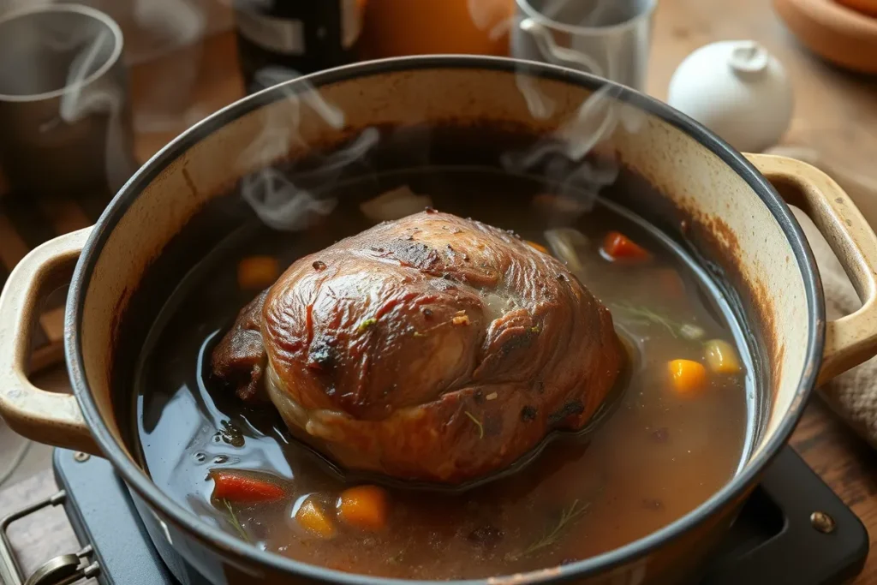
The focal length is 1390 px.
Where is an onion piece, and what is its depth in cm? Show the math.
Position in the image: (395, 205)
Endpoints: (361, 211), (430, 198)
Size in the image = √((430 − 361)² + (211 − 198)²) = 70 px
Physical size ≈ 3.0 cm
Distance = focal length × physical size / size in the image = 1390 × 3.0 / 70 = 59.6 cm
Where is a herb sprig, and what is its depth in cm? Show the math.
Position in the image: (659, 320)
Endpoints: (613, 304), (702, 336)
Size in the image = √((702 − 613)² + (336 − 304)²) = 95 px
Physical size ≈ 3.7 cm
Distance = focal length × physical size / size in the image = 1390 × 3.7 / 95 = 54.1 cm
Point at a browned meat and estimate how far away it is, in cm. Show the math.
Position in the image: (427, 348)
Endpoints: (217, 348), (620, 351)
Size in the image = √((620 − 217)² + (351 − 348)²) = 403 px
Physical size ≈ 13.9 cm
Distance = focal length × physical size / size in the image = 1390 × 13.9 / 403 = 47.9 cm
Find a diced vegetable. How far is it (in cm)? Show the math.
Position in the image: (244, 486)
Endpoints: (211, 478), (285, 494)
Size in the image = √((285 − 211)² + (494 − 478)²) = 76 px
Physical size ≈ 2.7 cm
Distance = focal length × physical size / size in the image = 1390 × 2.7 / 76 = 49.4 cm
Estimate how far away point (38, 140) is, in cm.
62.2
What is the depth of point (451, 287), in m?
0.481
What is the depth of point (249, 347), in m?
0.499
